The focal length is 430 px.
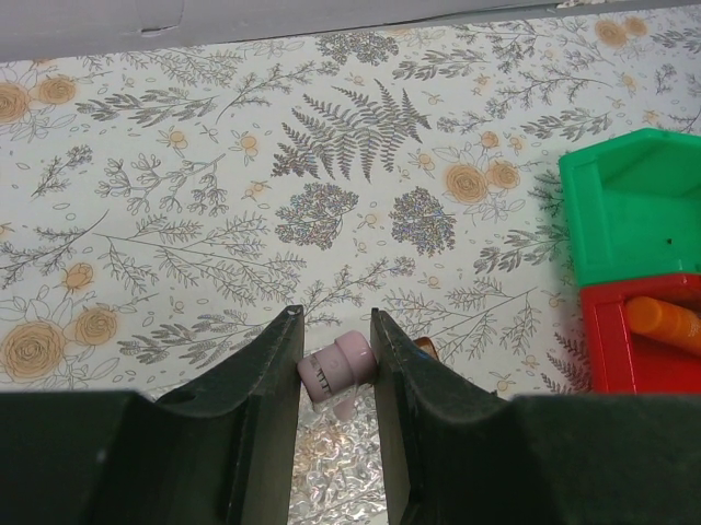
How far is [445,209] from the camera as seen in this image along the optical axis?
37.3cm

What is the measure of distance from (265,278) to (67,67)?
24.8cm

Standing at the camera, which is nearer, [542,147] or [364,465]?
[364,465]

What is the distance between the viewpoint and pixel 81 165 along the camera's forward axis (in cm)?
33.1

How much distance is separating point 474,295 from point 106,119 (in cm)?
33.3

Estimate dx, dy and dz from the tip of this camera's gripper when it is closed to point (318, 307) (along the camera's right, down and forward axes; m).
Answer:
(-0.017, 0.013, 0.177)

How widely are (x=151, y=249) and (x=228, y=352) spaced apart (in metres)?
0.097

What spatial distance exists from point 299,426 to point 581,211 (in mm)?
282

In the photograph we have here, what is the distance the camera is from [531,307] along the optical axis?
0.357 meters

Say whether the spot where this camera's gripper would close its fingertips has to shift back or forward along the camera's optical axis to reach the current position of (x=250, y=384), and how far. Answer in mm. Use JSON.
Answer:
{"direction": "back", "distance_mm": 67}

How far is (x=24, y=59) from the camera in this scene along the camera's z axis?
354 millimetres

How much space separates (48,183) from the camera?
0.322 meters

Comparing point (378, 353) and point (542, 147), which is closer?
point (378, 353)

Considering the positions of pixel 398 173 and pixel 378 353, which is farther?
pixel 398 173

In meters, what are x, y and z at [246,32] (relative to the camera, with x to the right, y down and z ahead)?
(-0.090, -0.221, 0.402)

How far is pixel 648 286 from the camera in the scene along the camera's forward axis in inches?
12.13

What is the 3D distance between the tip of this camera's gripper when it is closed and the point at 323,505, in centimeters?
19.5

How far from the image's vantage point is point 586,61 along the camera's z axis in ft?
1.518

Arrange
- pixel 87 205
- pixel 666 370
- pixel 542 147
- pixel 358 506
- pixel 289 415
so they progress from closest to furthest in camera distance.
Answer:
pixel 289 415 → pixel 358 506 → pixel 87 205 → pixel 666 370 → pixel 542 147

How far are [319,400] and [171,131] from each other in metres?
0.306

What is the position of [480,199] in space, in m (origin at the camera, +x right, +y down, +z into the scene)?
(0.123, -0.060, 0.382)

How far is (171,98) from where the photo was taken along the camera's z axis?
1.189 feet

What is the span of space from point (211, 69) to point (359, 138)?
0.475 feet

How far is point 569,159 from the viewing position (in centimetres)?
37.2

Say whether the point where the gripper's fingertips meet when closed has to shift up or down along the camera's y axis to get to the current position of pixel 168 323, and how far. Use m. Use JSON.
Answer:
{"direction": "down", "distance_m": 0.022}

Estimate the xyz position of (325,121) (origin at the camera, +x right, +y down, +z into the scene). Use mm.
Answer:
(-14, -128, 381)

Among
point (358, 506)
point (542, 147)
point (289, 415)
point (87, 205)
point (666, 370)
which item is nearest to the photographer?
point (289, 415)
